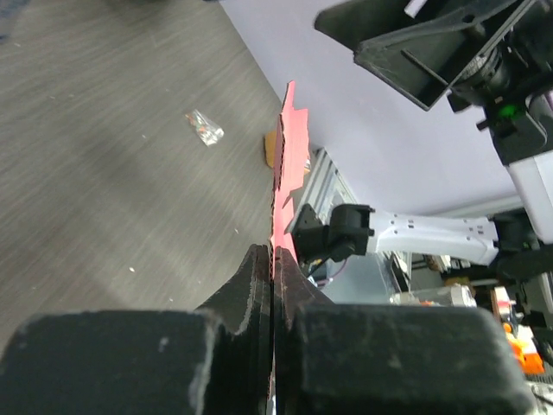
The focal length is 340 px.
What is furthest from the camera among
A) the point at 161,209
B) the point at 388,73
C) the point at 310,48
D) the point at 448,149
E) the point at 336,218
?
the point at 448,149

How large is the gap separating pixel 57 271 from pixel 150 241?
0.352 ft

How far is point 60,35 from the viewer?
38.1 centimetres

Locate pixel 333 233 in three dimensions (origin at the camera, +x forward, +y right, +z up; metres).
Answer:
(0.569, 0.095, -0.041)

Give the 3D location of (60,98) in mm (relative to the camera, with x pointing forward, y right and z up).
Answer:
(364, -236, 119)

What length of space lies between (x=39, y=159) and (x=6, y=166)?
0.095 ft

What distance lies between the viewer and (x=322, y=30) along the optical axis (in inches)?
11.19

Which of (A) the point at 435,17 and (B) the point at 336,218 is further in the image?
(B) the point at 336,218

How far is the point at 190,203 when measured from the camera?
474 millimetres

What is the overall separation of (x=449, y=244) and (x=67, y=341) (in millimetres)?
572

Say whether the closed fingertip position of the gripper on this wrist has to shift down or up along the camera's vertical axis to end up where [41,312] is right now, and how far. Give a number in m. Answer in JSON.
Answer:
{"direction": "down", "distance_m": 0.075}

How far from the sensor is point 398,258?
3.530ft

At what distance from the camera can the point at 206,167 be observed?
517mm

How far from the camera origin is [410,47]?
0.24 m

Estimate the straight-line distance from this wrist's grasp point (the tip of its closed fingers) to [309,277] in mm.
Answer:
529

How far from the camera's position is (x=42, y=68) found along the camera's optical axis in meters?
0.36

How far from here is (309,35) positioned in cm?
68.4

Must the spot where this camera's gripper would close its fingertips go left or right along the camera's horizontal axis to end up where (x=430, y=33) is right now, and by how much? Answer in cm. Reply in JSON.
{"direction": "right", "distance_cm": 11.0}

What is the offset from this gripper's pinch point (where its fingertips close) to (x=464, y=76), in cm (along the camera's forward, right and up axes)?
(15.0, 17.0, 13.6)

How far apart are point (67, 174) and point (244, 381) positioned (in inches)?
14.50

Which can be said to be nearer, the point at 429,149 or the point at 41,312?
the point at 41,312

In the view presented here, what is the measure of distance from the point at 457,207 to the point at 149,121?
0.75 meters

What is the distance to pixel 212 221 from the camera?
1.631 ft

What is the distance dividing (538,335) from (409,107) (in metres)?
3.52

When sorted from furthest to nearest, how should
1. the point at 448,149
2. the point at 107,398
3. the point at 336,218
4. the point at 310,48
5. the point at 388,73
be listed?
the point at 448,149 > the point at 310,48 > the point at 336,218 > the point at 388,73 > the point at 107,398

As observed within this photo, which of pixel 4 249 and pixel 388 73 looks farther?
pixel 4 249

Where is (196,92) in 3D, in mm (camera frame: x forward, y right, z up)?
(541, -129, 187)
